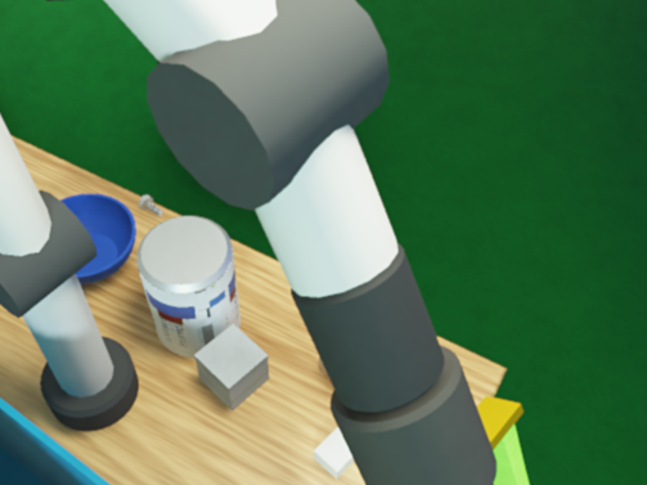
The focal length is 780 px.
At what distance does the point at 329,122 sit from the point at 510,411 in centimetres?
17.6

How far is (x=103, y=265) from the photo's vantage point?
725mm

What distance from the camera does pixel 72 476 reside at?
18.70 inches

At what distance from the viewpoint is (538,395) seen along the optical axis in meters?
1.368

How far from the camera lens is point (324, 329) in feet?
0.926

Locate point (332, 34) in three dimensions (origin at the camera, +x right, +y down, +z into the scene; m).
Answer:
(0.003, -0.066, 0.249)

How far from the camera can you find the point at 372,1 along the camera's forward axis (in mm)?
2033

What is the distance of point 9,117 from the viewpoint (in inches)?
68.78

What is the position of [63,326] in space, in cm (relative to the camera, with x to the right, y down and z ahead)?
(-17.6, 5.7, 53.1)

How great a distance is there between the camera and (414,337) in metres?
0.287

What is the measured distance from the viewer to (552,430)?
52.35 inches

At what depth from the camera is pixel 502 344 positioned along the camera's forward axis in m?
1.429

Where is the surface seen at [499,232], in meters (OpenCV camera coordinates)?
(0.359, -0.021, 1.587)
